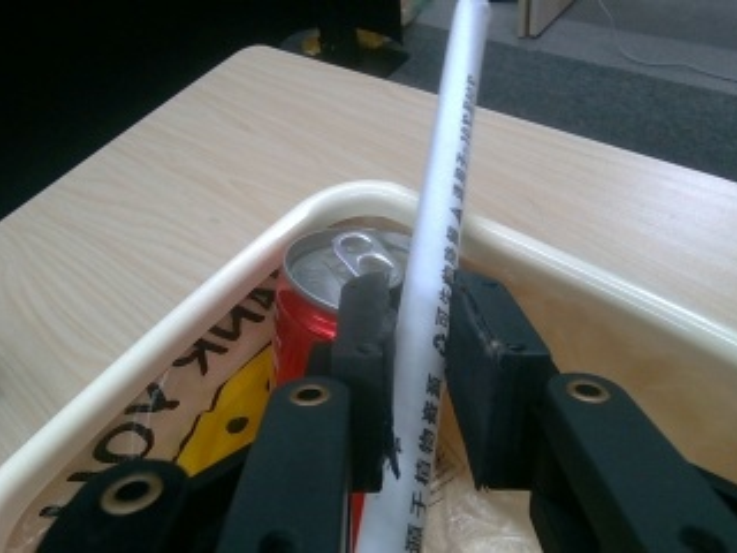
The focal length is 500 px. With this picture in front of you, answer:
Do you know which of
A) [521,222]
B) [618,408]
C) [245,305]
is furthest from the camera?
[521,222]

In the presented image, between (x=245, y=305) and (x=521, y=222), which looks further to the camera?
(x=521, y=222)

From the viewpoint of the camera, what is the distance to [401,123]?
0.414 m

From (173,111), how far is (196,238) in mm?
186

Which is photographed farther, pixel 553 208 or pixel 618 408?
pixel 553 208

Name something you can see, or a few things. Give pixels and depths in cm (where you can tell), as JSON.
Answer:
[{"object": "white tube", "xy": [445, 217]}, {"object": "cream basket", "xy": [231, 286], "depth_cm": 15.1}, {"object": "red can", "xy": [316, 286], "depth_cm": 12.0}]

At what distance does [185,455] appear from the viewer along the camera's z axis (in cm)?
16.7

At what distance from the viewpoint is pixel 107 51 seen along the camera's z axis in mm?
1008

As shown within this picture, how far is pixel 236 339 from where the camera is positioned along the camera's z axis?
165 millimetres

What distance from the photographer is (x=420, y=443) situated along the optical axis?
0.278ft

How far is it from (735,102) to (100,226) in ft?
4.784

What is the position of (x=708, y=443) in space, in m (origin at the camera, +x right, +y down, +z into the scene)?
(0.085, 0.042, 0.124)

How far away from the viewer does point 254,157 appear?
423mm

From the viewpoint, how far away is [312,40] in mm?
1569

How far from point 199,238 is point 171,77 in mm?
930

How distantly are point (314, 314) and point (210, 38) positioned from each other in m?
1.282

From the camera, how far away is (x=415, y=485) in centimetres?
8.3

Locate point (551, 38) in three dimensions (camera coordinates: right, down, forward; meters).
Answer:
(0.565, -0.735, 1.530)
